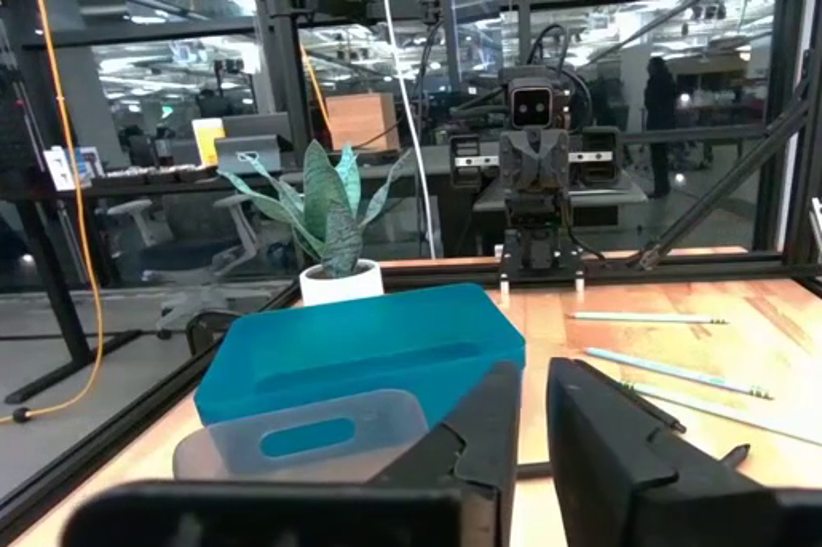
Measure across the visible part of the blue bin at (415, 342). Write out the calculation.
Actual span ≈ 25.5 cm
Opposite edges: (196, 392), (522, 343)
Apparent span = √((522 - 196)² + (392 - 343)²) = 330 px
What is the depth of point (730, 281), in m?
0.731
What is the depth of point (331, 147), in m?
1.324
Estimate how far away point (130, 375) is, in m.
2.390
